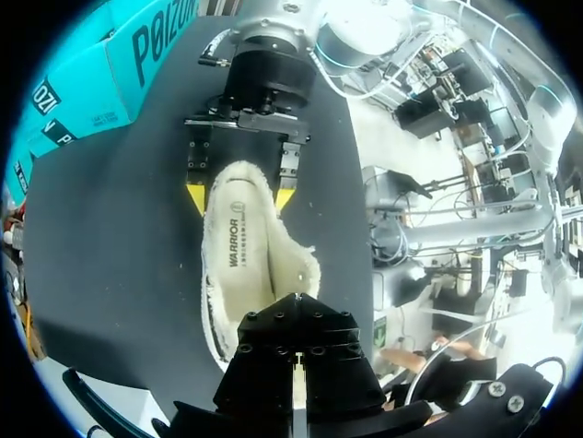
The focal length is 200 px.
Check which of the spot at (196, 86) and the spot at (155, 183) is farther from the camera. spot at (196, 86)
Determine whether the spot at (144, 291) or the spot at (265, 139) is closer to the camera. spot at (144, 291)
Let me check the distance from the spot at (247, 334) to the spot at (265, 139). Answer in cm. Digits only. 31.1
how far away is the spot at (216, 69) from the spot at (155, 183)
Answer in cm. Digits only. 31.8
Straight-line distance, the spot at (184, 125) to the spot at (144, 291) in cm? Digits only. 26.6
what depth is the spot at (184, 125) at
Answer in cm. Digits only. 26.9
